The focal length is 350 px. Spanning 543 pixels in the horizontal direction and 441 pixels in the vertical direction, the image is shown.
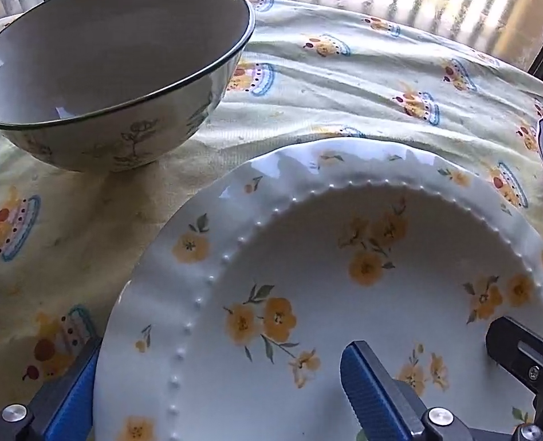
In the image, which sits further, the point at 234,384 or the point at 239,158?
the point at 239,158

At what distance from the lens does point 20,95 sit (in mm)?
124

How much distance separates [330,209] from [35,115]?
0.137 metres

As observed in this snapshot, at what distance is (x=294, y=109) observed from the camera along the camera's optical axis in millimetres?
195

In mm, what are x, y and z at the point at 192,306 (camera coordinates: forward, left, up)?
(101, 23, -26)

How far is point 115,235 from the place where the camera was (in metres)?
0.142

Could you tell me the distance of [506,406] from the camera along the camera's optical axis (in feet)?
0.368

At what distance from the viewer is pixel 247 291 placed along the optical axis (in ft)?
0.386

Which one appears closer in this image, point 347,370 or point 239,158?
point 347,370

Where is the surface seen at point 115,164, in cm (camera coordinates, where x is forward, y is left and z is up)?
(12.2, 5.8, 2.2)

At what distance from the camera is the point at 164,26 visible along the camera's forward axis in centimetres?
15.3

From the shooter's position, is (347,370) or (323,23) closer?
(347,370)

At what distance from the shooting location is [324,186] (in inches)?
5.13

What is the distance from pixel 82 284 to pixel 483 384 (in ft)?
0.577

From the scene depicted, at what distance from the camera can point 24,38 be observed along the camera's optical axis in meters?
0.126

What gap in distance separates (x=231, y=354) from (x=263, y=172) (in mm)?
65

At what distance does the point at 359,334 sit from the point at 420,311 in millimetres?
30

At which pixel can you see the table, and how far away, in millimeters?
[357, 87], 214 millimeters
